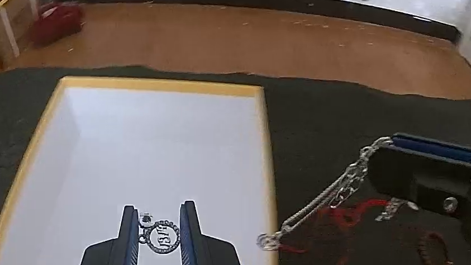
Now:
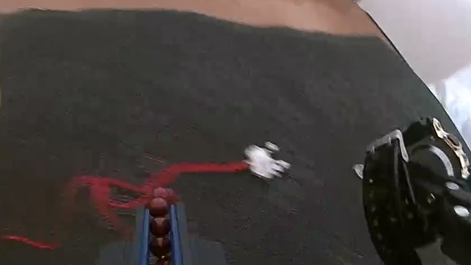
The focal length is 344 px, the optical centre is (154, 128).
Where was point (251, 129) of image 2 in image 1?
hidden
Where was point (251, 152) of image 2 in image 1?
hidden
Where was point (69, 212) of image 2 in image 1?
[308, 229]
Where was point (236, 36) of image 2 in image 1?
[388, 106]
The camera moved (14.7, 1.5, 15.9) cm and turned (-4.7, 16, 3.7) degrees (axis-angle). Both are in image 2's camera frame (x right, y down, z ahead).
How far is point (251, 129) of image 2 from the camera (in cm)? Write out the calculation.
Same point in image 1: hidden, so can't triangulate
Estimated depth: about 33.4 cm
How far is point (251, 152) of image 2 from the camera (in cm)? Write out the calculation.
Same point in image 1: hidden, so can't triangulate
Estimated depth: about 31.2 cm
